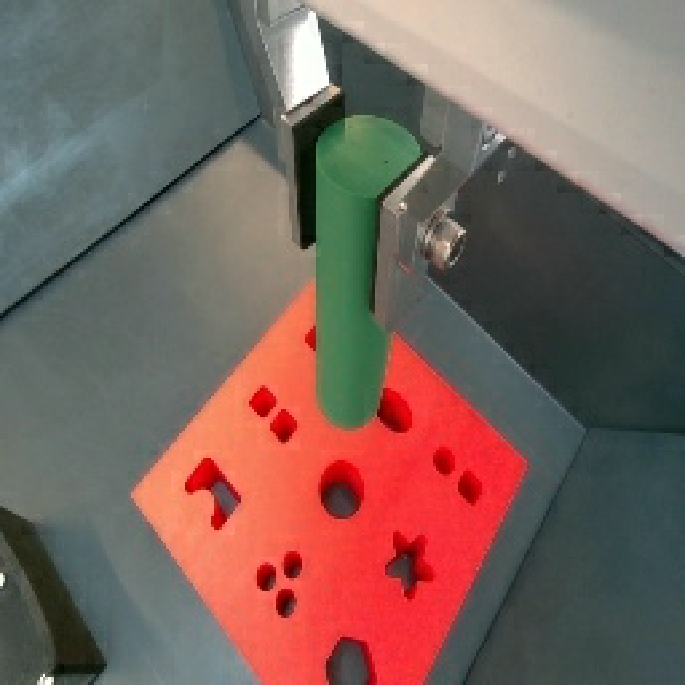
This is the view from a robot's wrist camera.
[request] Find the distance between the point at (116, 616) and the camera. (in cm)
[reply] 33.5 cm
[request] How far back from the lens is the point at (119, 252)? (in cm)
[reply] 47.0 cm
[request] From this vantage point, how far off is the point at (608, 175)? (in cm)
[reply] 6.3 cm
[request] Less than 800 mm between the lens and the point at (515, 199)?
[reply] Yes
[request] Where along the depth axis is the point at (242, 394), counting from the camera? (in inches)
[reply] 14.1 in
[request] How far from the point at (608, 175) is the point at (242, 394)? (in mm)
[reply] 324 mm
